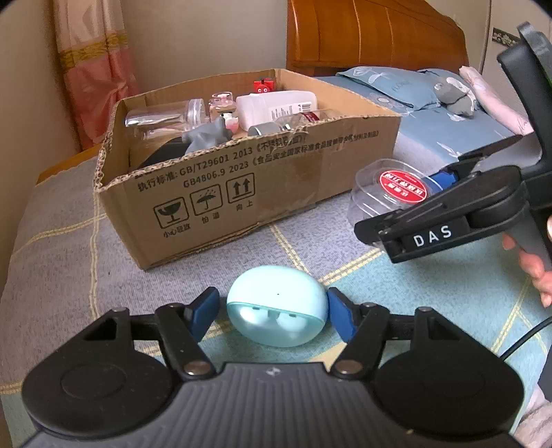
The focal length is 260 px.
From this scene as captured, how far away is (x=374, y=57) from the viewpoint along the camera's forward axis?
104.1 cm

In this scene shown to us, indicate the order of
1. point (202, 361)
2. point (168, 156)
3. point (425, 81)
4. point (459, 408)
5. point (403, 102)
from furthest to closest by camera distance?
1. point (425, 81)
2. point (403, 102)
3. point (168, 156)
4. point (202, 361)
5. point (459, 408)

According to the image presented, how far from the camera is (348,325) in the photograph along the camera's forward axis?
0.344 feet

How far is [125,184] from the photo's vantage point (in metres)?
0.12

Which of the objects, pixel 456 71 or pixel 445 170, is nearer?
pixel 445 170

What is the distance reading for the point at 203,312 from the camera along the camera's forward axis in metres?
0.11

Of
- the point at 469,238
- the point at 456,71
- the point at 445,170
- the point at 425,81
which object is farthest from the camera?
the point at 456,71

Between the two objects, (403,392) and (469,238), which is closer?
(403,392)

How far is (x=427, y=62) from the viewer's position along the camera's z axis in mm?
1180

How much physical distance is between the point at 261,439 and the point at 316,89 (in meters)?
0.34

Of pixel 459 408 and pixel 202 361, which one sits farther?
pixel 202 361

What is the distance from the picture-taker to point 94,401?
3.9 cm

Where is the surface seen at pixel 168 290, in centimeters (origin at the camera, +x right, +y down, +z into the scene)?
(-7.2, 4.1, 16.6)

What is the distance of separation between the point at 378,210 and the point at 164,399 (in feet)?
0.58

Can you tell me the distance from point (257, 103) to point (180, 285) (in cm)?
20.5

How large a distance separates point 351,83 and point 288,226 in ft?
3.45

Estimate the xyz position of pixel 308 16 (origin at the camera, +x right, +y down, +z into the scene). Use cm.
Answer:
(15.4, -92.5, 80.5)

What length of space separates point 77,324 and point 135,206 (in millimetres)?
103

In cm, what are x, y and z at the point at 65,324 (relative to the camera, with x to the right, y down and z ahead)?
(-15.5, 6.9, 13.6)

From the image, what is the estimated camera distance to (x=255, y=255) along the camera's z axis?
189mm

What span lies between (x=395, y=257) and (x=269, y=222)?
4.17 inches

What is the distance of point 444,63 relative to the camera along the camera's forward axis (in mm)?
1242

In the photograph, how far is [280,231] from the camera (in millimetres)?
205
